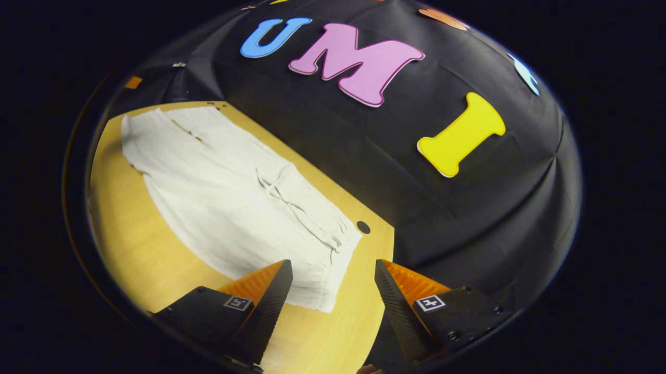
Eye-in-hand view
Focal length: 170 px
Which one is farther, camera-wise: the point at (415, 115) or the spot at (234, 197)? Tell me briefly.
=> The point at (415, 115) sits farther back.
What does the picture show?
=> A two-fingered gripper is held over a table with a white cloth item lying on it, in front of a black curtain with colourful letters.
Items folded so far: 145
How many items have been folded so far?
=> So far, 145 items have been folded.
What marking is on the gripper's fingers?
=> Black and white square tags
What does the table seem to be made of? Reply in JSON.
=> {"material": "wood"}
